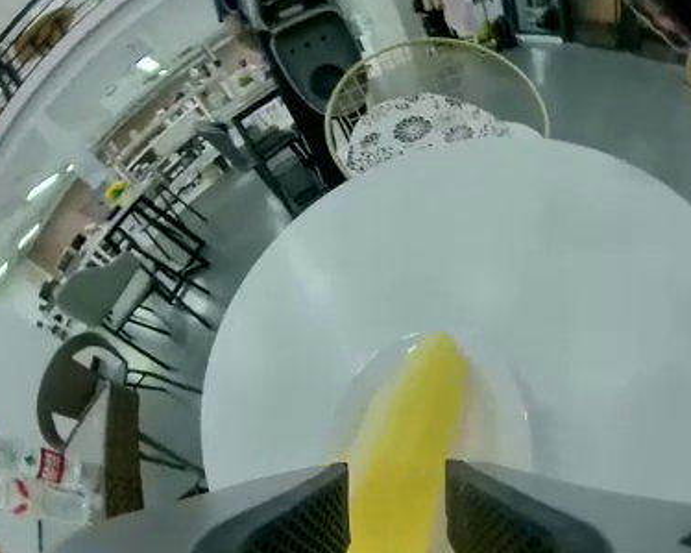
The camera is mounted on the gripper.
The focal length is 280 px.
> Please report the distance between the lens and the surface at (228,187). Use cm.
344.7
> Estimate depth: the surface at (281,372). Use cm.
24.7
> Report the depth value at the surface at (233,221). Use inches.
101.5
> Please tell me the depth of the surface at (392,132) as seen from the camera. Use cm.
71.6
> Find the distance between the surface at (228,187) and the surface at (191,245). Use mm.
1148
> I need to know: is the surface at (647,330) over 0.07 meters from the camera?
Yep.
